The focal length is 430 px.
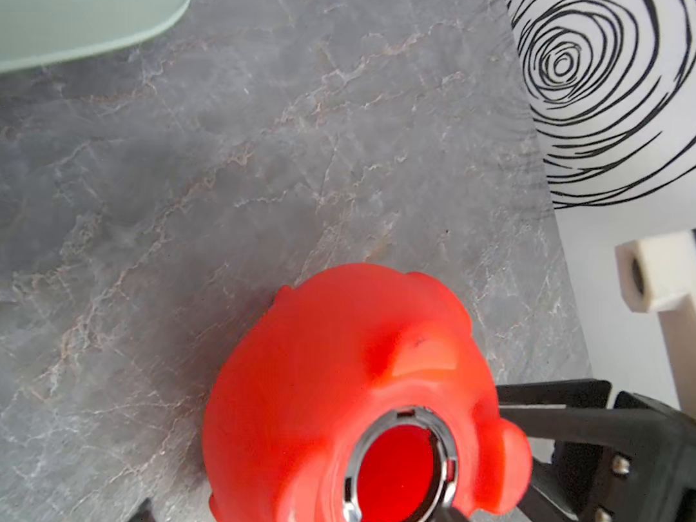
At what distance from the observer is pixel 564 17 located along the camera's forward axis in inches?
19.33

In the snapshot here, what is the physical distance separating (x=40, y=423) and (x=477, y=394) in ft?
0.501

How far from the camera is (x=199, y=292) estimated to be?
19.3 cm

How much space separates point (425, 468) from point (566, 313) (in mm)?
406

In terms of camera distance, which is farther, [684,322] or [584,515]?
[684,322]

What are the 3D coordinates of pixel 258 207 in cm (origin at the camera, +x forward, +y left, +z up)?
(22.2, 4.8, 2.6)

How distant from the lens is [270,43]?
0.792 feet

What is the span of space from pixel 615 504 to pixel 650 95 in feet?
1.377

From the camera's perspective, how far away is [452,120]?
1.205 ft

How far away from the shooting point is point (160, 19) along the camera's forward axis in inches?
6.67

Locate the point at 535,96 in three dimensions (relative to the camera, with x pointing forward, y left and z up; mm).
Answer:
(530, -208, 173)

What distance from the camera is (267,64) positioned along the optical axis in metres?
0.237

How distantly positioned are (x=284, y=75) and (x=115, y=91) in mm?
98

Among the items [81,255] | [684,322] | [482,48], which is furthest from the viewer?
[482,48]

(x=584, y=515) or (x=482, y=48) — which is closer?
(x=584, y=515)

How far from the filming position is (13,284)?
142 millimetres

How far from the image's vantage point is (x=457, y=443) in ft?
0.454

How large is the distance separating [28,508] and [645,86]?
57.0 cm

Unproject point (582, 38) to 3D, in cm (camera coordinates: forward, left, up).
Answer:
(48.7, -23.6, 21.2)

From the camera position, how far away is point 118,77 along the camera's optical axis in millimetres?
178

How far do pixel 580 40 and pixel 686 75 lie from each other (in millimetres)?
97

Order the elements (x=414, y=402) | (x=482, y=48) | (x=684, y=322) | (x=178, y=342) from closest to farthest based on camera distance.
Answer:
(x=414, y=402) → (x=178, y=342) → (x=684, y=322) → (x=482, y=48)

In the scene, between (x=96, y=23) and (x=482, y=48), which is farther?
(x=482, y=48)
